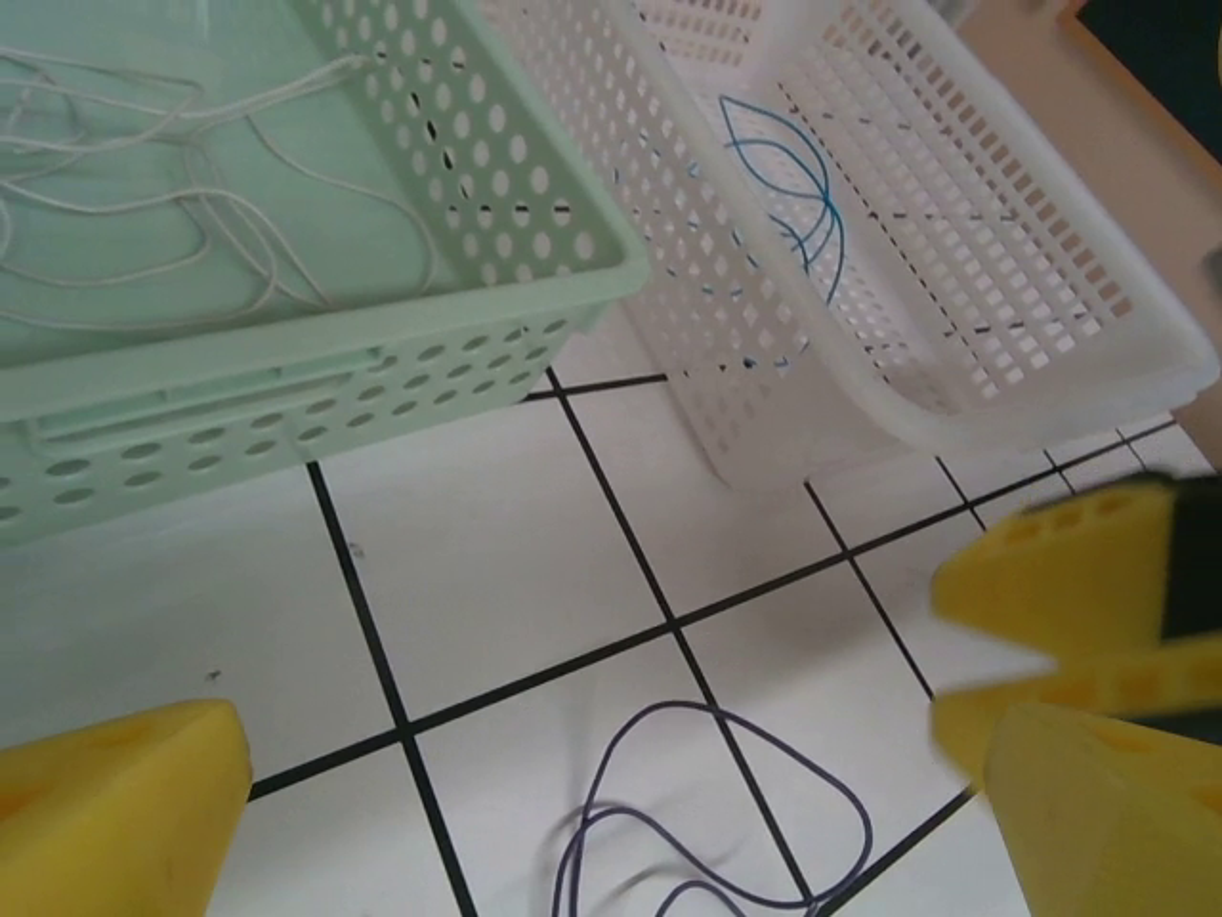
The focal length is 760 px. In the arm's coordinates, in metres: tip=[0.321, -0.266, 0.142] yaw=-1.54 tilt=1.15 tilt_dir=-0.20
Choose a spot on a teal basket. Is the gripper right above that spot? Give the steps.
Teal basket: at (117, 421)
Going straight down, the gripper lands at: (383, 875)
Offset right in the picture ≈ -0.082 m
Offset up in the picture ≈ 0.071 m
Picture right, in the arm's axes = (cos(yaw), sin(yaw)) = (cos(-1.54), sin(-1.54)) = (0.031, -1.000)
Picture up, in the arm's axes = (-sin(yaw), cos(yaw)) = (1.000, 0.031)
Move = offset right * picture right + offset up * picture up = -0.082 * (0.031, -1.000) + 0.071 * (1.000, 0.031) = (0.068, 0.084) m
Goal = tip + move = (0.321, -0.266) + (0.068, 0.084) = (0.389, -0.182) m
Length of the move = sqrt(0.068^2 + 0.084^2) = 0.108 m
Lined up (within 0.02 m)? 0.108 >= 0.02, so no
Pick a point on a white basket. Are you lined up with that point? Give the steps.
White basket: at (995, 316)
Going straight down, the gripper lands at: (383, 875)
Offset right in the picture ≈ 0.272 m
Offset up in the picture ≈ 0.278 m
Picture right, in the arm's axes = (cos(yaw), sin(yaw)) = (cos(-1.54), sin(-1.54)) = (0.031, -1.000)
Picture up, in the arm's axes = (-sin(yaw), cos(yaw)) = (1.000, 0.031)
Move = offset right * picture right + offset up * picture up = 0.272 * (0.031, -1.000) + 0.278 * (1.000, 0.031) = (0.286, -0.263) m
Goal = tip + move = (0.321, -0.266) + (0.286, -0.263) = (0.607, -0.529) m
Length of the move = sqrt(0.286^2 + (-0.263)^2) = 0.389 m
Lined up (within 0.02 m)? 0.389 >= 0.02, so no
